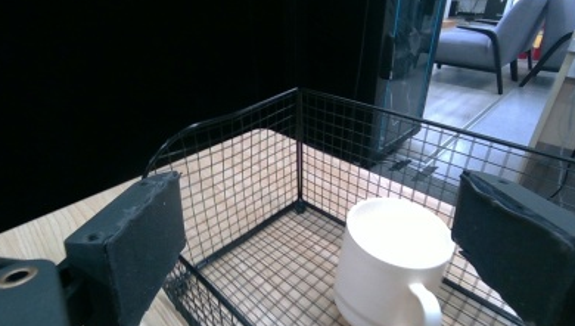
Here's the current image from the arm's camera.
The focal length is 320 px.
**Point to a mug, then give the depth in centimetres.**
392,273, 22 cm

